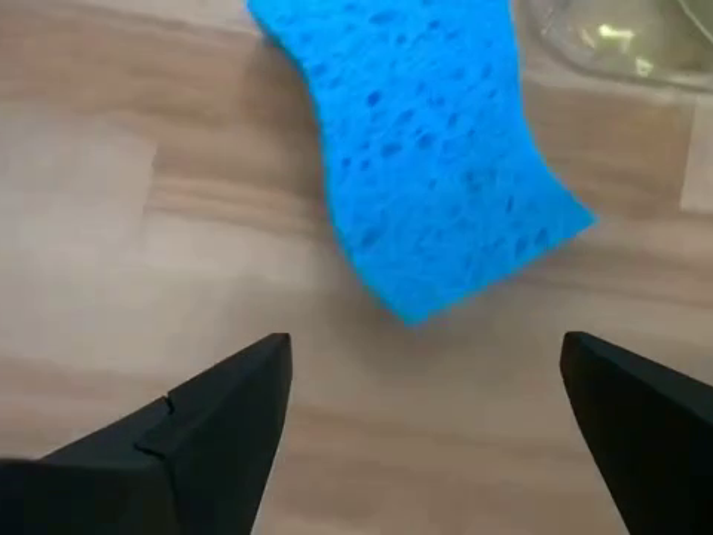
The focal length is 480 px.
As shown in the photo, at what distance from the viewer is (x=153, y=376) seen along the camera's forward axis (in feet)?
0.521

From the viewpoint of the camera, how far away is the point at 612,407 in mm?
84

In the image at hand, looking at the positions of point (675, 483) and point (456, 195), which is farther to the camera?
point (456, 195)

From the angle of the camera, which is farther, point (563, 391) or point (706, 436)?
point (563, 391)

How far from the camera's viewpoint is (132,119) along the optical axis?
0.158 metres

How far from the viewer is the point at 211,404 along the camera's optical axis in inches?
2.84

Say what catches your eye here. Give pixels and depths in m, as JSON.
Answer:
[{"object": "blue sponge", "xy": [425, 149], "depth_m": 0.141}, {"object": "bottles", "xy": [678, 36], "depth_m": 0.149}]

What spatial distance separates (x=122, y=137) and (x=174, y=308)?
2.25 inches

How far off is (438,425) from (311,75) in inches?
4.56

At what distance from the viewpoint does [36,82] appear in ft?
0.522

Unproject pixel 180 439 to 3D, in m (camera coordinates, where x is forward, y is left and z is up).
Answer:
(0.062, 0.022, -0.022)

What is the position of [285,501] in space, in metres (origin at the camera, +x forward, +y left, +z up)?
(0.158, 0.023, -0.076)

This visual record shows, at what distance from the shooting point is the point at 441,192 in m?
0.141

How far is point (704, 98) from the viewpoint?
152 mm

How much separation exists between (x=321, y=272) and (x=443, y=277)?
0.040m

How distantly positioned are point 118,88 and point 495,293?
13.8 cm

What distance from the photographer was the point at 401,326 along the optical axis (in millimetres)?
156

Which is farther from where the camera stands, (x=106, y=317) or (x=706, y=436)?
(x=106, y=317)
